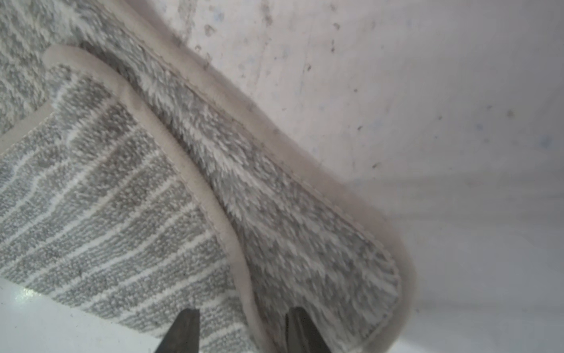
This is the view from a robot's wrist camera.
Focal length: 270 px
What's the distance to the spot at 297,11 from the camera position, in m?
0.086 metres
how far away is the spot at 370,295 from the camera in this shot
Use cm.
10.2 centimetres
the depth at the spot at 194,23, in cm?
9.1 centimetres
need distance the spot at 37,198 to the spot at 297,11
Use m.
0.134 metres
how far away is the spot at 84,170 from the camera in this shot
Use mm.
100 millimetres
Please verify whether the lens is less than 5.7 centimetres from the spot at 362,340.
no
